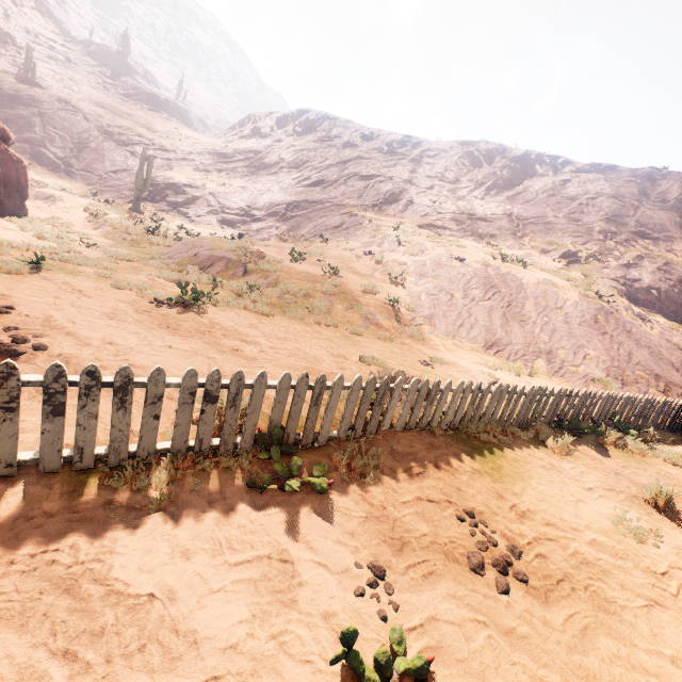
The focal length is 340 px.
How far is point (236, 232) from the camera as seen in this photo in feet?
101

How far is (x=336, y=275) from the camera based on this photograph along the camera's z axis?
46.8 ft

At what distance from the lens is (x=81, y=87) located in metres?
52.4

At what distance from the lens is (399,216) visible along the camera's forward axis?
1196 inches

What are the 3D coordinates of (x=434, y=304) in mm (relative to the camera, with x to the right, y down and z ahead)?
(3971, -1566, 14523)

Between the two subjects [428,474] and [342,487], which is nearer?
[342,487]

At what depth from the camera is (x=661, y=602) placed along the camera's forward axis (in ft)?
11.0

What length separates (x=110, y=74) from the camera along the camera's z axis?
202 ft

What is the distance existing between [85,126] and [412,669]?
52835 millimetres

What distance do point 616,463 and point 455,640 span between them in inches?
226

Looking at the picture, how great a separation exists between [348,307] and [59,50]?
8125 cm

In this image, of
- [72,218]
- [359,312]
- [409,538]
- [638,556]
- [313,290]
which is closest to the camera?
[409,538]

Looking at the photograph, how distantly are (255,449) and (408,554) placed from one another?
6.42ft

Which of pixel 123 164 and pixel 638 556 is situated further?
pixel 123 164

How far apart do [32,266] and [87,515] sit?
24.8 ft

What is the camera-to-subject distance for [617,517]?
4336 millimetres

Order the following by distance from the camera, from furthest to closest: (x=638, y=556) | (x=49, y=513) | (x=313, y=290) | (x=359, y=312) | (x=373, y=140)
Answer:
(x=373, y=140)
(x=313, y=290)
(x=359, y=312)
(x=638, y=556)
(x=49, y=513)

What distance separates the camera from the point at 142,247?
1609cm

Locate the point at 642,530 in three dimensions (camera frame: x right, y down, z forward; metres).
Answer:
(3.72, 2.34, 4.21)

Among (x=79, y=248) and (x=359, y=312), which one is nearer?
(x=359, y=312)

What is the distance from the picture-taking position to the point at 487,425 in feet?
20.1

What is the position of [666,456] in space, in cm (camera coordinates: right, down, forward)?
(705, 250, 738)

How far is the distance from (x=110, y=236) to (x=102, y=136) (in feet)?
104
